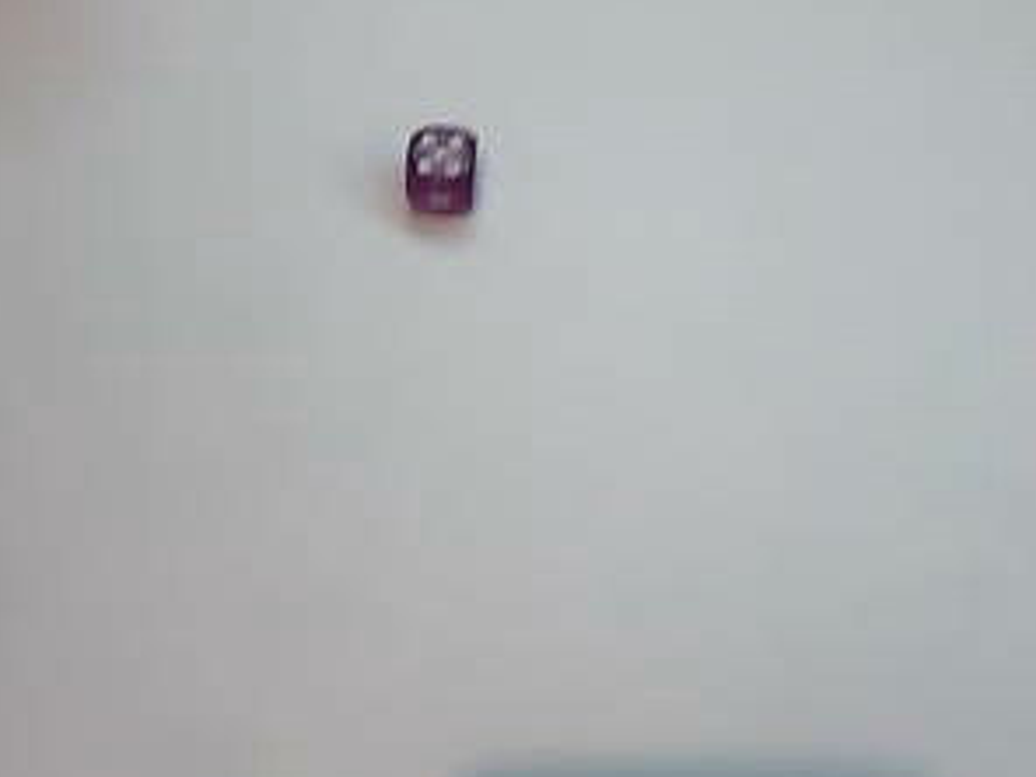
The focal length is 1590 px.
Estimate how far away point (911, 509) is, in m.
0.263
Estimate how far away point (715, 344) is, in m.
0.274
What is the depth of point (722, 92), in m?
0.296
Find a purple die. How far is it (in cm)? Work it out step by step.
Position in the image: (442, 155)
Endpoints: (441, 127), (441, 215)
Size in the image = 215 - 127 = 88 px
True size ≈ 1.5 cm
Depth = focal length × true size / size in the image = 1590 × 1.5 / 88 = 27.1 cm
